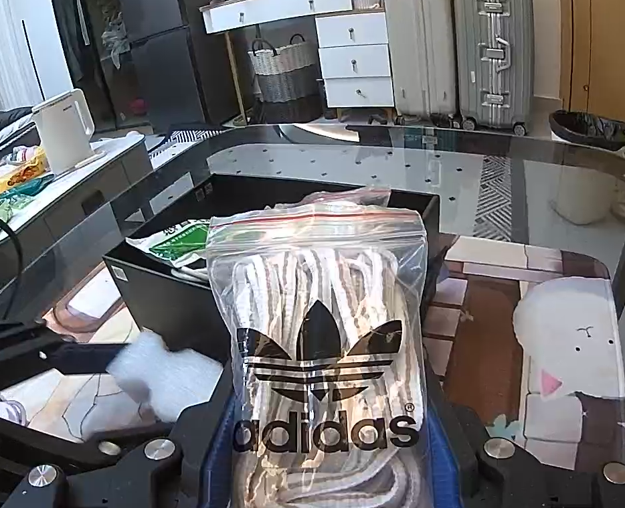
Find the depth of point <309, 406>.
Roughly 10 cm
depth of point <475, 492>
Roughly 6 cm
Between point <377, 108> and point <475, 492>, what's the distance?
Roughly 201 cm
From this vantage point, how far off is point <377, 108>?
Roughly 191 cm
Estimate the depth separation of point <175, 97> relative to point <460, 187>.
Roughly 181 cm
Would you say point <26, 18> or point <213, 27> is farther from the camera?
Point <26, 18>
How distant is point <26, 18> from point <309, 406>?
Roughly 376 cm
